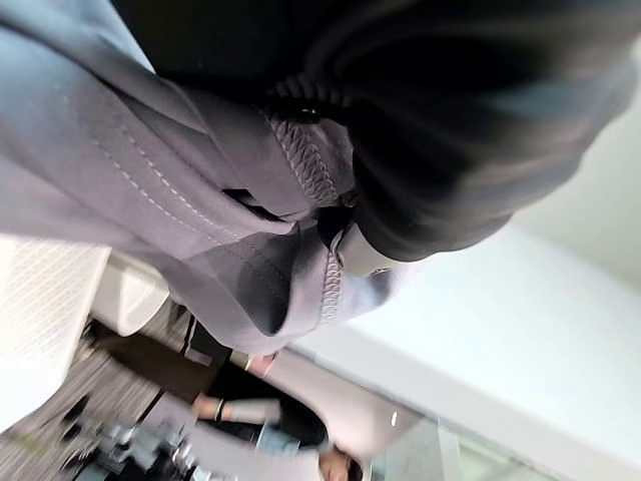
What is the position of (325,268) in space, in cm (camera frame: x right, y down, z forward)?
(0.0, 0.4, 12.5)

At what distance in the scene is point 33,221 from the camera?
0.096 meters

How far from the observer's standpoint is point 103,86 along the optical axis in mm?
86

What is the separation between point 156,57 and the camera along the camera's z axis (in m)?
0.080

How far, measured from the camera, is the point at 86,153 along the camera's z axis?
9.1 cm

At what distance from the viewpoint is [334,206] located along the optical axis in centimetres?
11.3

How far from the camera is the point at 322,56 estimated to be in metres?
0.066

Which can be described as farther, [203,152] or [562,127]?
[203,152]

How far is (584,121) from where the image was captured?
6.1 cm

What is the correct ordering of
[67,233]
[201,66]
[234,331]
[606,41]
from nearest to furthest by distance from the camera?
[606,41], [201,66], [67,233], [234,331]

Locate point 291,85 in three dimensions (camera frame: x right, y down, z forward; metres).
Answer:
(-0.008, -0.043, 0.078)

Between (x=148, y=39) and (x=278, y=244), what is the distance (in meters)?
0.075

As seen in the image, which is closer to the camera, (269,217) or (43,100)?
(43,100)

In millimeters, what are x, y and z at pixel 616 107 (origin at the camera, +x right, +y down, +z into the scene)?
(60, -31, 63)

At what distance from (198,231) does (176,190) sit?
0.059ft

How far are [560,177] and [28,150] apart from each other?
136 mm

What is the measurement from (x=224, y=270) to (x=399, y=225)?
0.252ft

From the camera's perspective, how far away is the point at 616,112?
0.064m

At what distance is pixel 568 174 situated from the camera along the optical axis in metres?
0.073

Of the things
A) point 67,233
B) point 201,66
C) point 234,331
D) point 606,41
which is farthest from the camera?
point 234,331

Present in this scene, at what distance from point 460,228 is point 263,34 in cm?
6.6

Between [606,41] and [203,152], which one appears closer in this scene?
[606,41]
